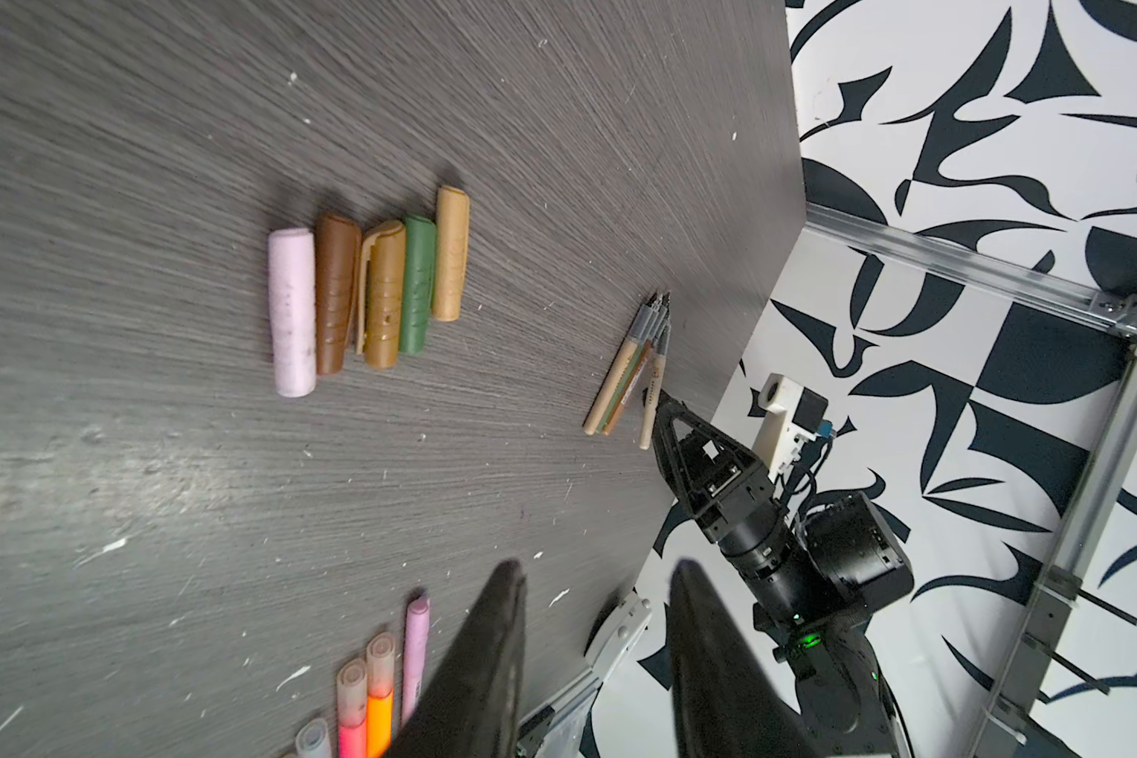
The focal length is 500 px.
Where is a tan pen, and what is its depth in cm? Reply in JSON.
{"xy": [643, 319], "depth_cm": 41.6}
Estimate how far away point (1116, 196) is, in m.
0.510
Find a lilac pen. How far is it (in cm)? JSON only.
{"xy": [415, 635], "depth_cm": 31.2}
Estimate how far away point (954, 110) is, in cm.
51.3
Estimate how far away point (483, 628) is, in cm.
7.4
